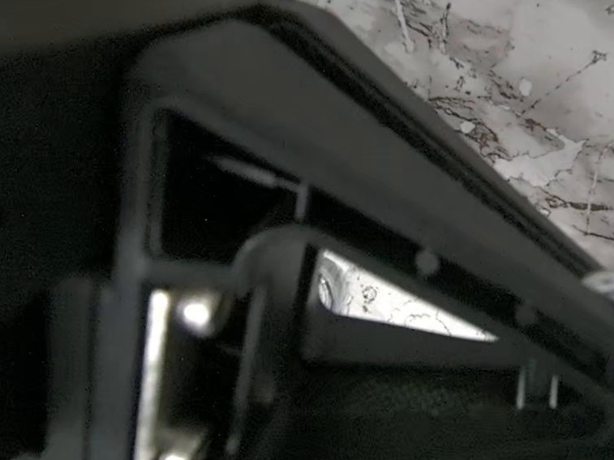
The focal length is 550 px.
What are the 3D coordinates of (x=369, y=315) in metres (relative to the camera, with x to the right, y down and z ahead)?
(0.024, 0.029, 0.199)

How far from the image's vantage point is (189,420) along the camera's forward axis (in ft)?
0.240

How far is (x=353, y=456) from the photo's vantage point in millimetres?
78

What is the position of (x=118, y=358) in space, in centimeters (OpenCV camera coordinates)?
(-1.8, 1.2, 6.4)

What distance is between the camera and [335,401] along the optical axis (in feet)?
0.281

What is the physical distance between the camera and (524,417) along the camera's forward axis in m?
0.076

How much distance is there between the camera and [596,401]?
0.221 ft

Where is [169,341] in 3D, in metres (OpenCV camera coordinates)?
(-0.014, 0.011, 0.064)

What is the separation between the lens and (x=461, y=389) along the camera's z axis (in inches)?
3.24

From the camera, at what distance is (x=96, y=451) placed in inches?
2.78

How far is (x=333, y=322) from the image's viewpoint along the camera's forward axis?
101 millimetres

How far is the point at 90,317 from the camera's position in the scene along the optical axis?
63mm
